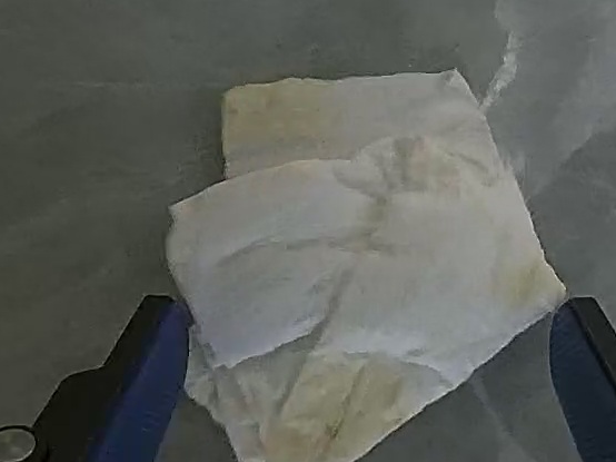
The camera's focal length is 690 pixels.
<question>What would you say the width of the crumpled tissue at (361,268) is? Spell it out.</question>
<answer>sixty-one millimetres</answer>
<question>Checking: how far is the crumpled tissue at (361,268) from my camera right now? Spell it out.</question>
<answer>one hundred eleven millimetres</answer>
